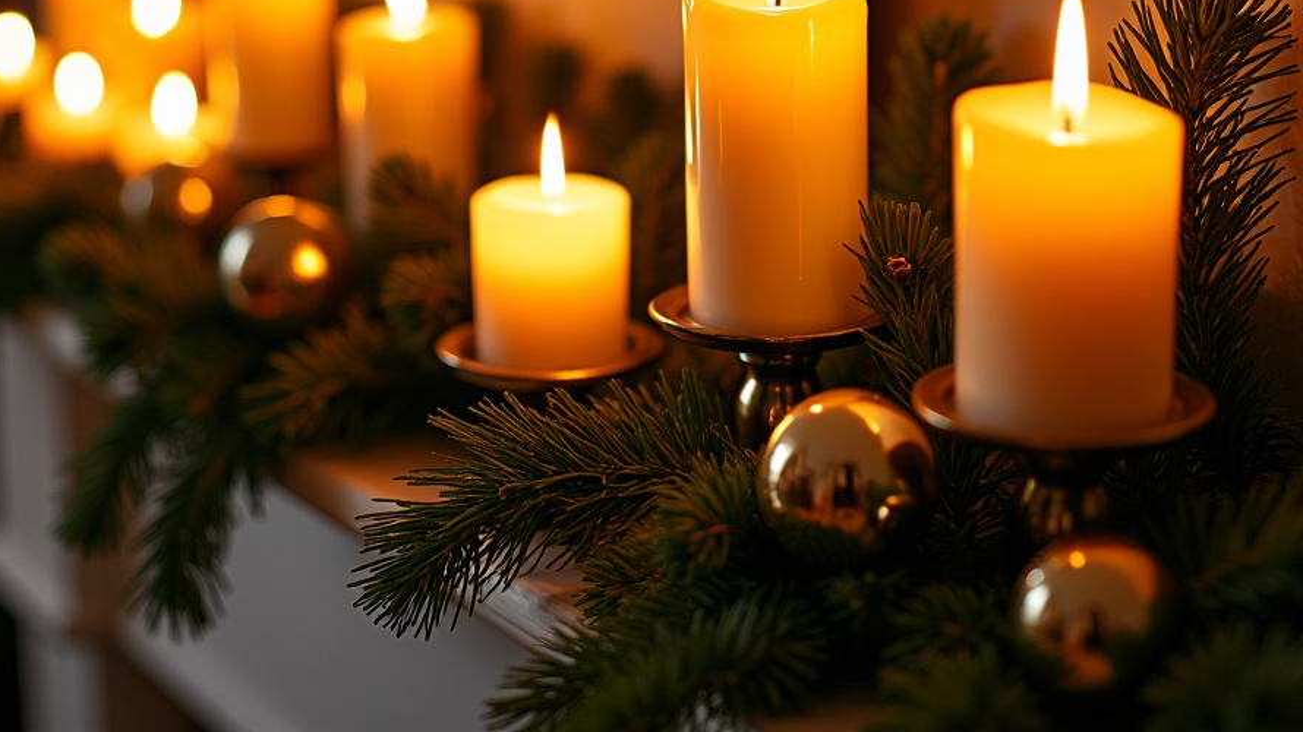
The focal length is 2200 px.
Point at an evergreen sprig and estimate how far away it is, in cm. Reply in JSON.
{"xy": [533, 495], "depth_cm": 76.7}
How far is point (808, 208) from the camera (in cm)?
78.1
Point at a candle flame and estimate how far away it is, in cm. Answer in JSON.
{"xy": [1070, 65], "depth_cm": 67.5}
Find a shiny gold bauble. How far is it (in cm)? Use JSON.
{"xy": [846, 477], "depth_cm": 69.7}
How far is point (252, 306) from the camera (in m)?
1.014
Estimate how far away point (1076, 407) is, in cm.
66.7
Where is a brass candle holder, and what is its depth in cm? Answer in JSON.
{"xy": [1063, 456], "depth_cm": 66.6}
